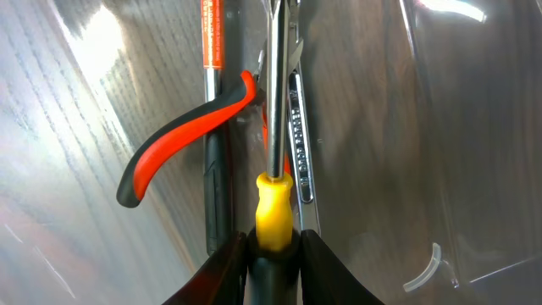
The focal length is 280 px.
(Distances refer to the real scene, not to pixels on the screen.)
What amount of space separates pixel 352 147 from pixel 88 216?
6.41 inches

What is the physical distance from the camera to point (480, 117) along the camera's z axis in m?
0.152

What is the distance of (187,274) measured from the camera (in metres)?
0.179

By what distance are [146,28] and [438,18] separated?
147mm

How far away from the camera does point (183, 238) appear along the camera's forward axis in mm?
171

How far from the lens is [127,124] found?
0.493ft

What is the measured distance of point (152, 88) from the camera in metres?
0.145

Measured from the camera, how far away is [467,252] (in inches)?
7.01

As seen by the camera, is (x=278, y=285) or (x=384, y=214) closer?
(x=278, y=285)

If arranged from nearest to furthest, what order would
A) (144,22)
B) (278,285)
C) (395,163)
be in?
(278,285) < (144,22) < (395,163)

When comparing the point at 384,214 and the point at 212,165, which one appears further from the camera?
the point at 384,214

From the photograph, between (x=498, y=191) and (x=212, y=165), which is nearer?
(x=212, y=165)

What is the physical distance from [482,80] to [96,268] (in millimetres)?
256

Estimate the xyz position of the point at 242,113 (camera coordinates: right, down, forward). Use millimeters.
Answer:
(-14, -20, 149)

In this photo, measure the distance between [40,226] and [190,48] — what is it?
0.470ft

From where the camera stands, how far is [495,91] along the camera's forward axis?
0.487 ft

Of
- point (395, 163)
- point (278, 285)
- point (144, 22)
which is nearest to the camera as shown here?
point (278, 285)

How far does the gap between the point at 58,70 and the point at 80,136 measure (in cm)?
3.5

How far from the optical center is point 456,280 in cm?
18.4

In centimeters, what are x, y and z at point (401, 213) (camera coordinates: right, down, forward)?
(8.2, 3.9, 16.9)

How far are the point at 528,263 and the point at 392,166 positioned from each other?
12.2 cm

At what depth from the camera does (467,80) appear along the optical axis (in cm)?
14.6

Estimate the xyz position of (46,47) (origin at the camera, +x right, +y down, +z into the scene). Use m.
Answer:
(-0.112, -0.052, 0.137)
